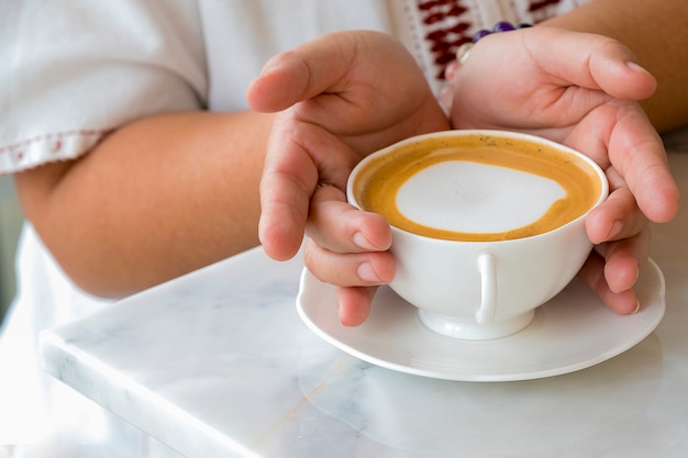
> How wide should I open the fingers to get around the cup of coffee on saucer @ (481, 224)? (in m) Leave out the unit.
0.098
> How long do you think the milk foam heart is? (in m) Leave out the unit.
0.070
> Hey, which is nearer the camera, the beaded bracelet or the milk foam heart?
milk foam heart
> How long is the white saucer @ (488, 359) please? (in m) Leave out the unit.
0.140
